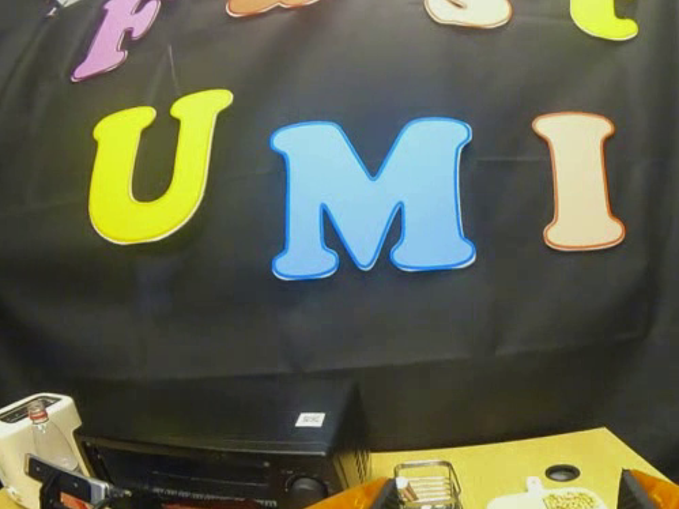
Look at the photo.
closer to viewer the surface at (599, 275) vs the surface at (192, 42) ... The surface at (599, 275).
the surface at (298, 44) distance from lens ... 0.744 m.
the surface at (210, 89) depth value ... 0.760 m.
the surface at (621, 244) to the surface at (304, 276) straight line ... 0.533 m.
